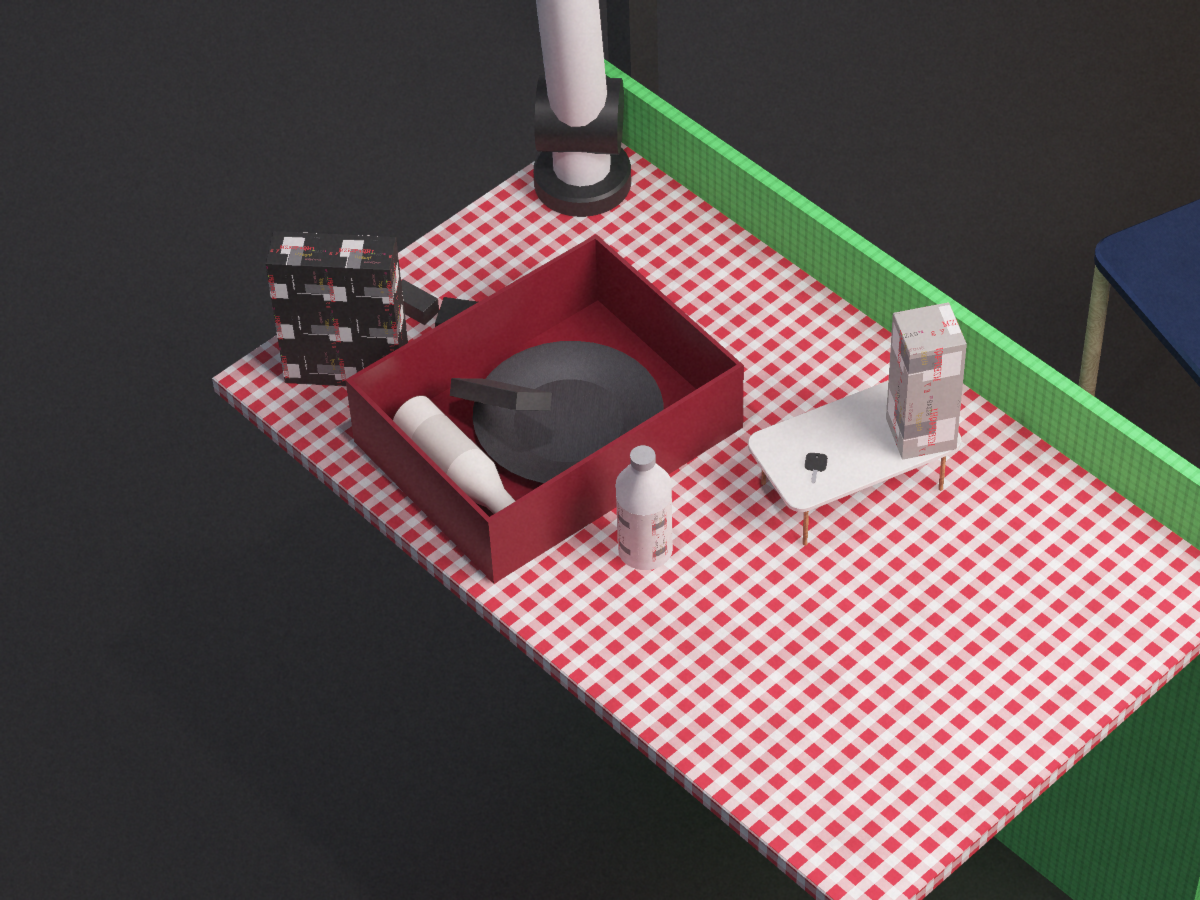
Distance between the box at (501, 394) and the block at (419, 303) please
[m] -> 0.28 m
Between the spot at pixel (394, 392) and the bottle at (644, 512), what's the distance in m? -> 0.41 m
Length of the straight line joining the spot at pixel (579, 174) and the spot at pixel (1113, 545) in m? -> 0.90 m
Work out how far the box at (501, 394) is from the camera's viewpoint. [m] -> 3.75 m
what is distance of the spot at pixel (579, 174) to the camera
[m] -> 4.07 m
